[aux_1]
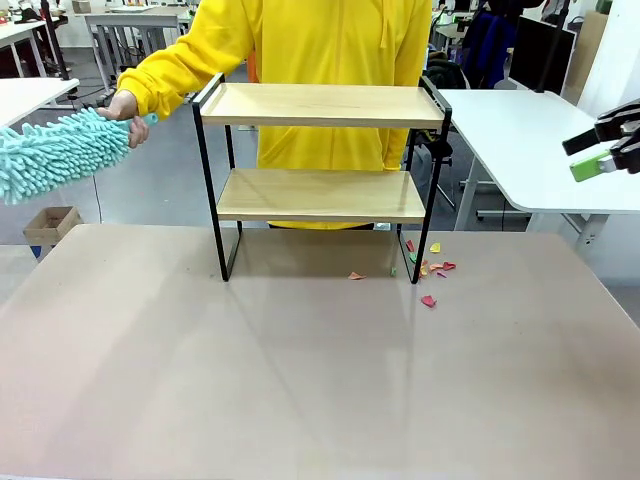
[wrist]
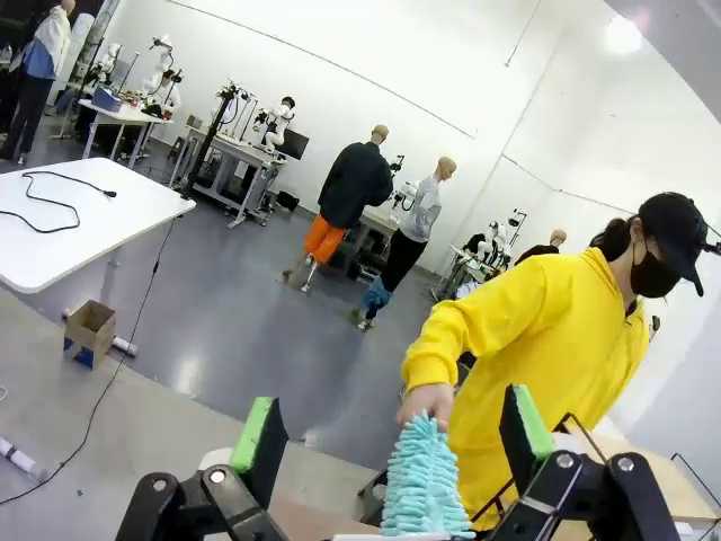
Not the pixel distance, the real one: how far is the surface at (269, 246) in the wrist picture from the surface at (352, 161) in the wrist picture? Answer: 1.54 m
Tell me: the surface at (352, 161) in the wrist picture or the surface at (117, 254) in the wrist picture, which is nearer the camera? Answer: the surface at (117, 254) in the wrist picture
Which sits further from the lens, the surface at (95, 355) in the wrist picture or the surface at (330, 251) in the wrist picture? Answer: the surface at (330, 251) in the wrist picture
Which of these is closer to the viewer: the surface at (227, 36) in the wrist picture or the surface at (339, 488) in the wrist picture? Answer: the surface at (339, 488) in the wrist picture
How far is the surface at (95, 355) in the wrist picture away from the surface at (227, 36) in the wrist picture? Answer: 5.51 m
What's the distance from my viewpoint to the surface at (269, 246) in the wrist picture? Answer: 4.40 m
